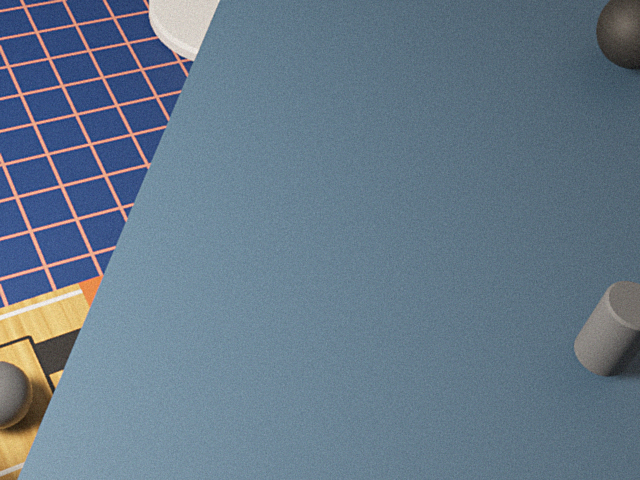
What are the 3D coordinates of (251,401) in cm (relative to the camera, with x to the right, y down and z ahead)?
(-2.5, 5.9, 38.2)

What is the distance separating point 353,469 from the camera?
1.218 ft

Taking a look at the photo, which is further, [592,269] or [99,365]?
[592,269]

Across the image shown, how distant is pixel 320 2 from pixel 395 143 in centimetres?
10.0

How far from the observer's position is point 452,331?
416 mm

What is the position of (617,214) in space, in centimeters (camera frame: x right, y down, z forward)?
(13.4, -1.1, 47.1)

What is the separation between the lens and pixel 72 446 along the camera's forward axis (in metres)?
0.359

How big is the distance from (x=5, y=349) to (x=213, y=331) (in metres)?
0.305

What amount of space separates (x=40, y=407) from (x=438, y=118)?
0.312 m

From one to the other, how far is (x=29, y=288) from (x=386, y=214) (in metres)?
0.328

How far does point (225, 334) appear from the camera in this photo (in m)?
0.398

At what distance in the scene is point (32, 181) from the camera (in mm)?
744

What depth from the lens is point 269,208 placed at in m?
0.440

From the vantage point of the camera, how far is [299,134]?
0.470m

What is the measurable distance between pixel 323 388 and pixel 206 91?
16.0 centimetres

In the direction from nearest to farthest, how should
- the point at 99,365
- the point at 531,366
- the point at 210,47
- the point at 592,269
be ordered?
the point at 99,365, the point at 531,366, the point at 592,269, the point at 210,47

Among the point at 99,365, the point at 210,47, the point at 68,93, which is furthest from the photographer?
the point at 68,93

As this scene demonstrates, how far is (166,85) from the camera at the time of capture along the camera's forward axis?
82.6 centimetres

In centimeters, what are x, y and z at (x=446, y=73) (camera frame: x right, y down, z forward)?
(6.2, -8.1, 51.2)

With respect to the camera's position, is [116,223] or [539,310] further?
[116,223]

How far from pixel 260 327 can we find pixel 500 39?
0.222m

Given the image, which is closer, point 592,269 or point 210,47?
point 592,269

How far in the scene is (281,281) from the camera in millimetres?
417
